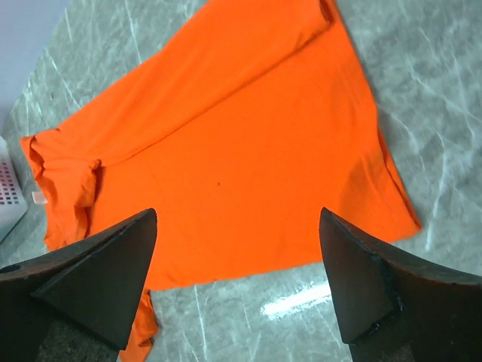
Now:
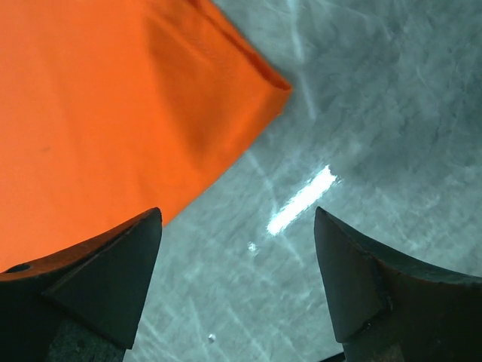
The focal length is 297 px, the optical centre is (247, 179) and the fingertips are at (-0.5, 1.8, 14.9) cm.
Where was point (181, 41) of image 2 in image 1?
[366, 175]
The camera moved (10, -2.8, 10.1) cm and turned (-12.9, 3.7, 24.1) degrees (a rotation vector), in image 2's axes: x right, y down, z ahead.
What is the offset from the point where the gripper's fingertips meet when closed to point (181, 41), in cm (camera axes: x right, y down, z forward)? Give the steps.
In image 1: (366, 175)
Lens distortion: small
Corrected for the turn = (366, 175) rotated by (12.9, -3.7, -24.1) degrees = (323, 63)
Shift in x = 323 − 181 = 142 px
Pixels from centre = 323 − 247 = 76 px
Depth = (focal length × move right − pixels from centre × move ahead) / shift = (297 × 10 − 76 × 10.1) / 142 = (2970 − 767.6) / 142 = 2202.4 / 142 = 15.5 cm
Right of the camera = (x − centre x) × depth / focal length = (181 − 247) × 15.5 / 297 = -3.4 cm
Down from the camera = (y − centre y) × depth / focal length = (41 − 179) × 15.5 / 297 = -7.2 cm
Offset = (right, down, depth) − fingertips = (-3.4, -7.2, 15.5) − (-0.5, 1.8, 14.9) = (-2.9, -9.0, 0.6) cm
Would closing now pinch that exact spot? no
